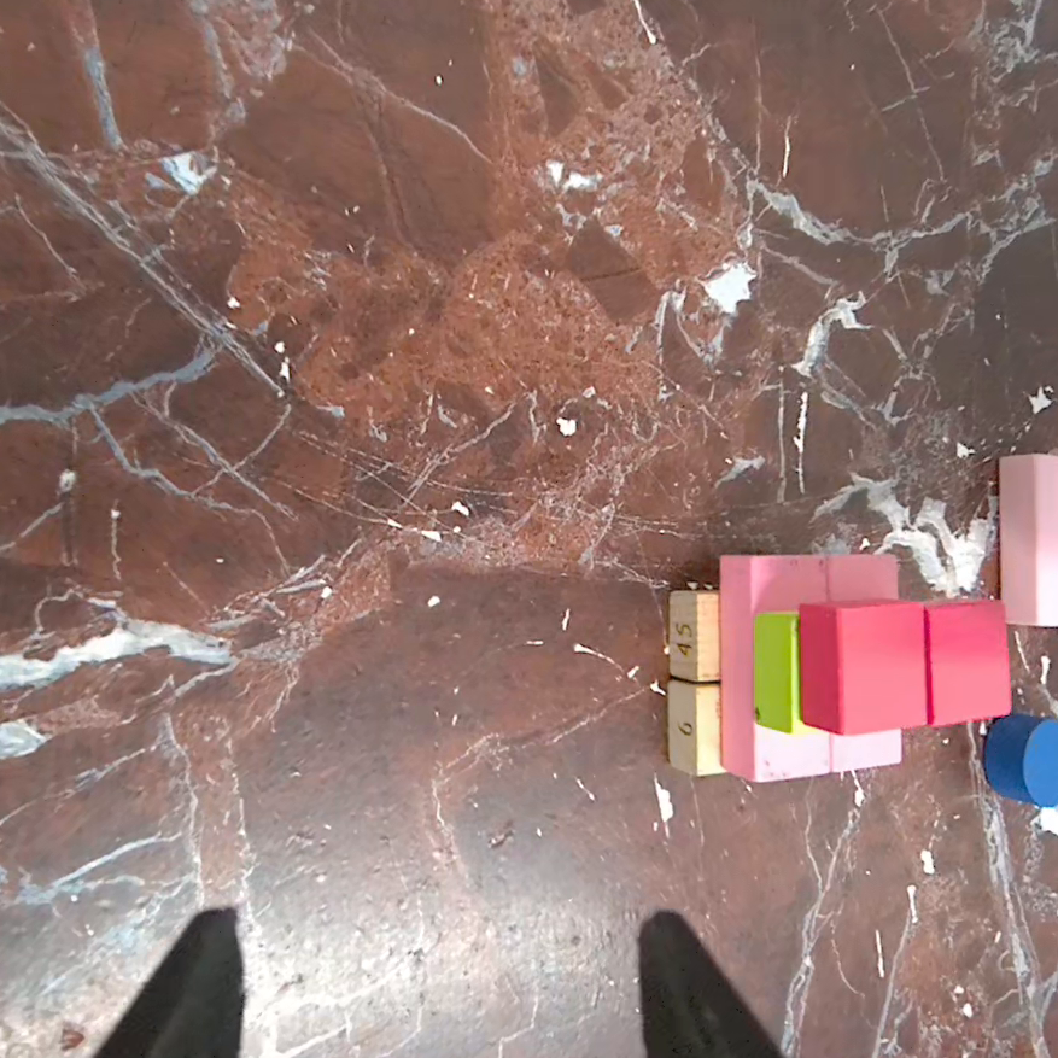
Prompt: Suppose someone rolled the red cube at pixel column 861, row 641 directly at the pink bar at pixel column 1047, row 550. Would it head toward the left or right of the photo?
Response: Right

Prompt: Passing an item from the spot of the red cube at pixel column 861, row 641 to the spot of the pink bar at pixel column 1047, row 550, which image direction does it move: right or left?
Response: Right

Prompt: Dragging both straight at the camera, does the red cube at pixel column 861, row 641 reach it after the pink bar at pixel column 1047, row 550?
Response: No

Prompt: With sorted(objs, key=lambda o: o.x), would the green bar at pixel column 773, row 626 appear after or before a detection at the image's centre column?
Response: After

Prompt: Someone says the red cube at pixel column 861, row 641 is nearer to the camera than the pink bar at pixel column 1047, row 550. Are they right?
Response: Yes

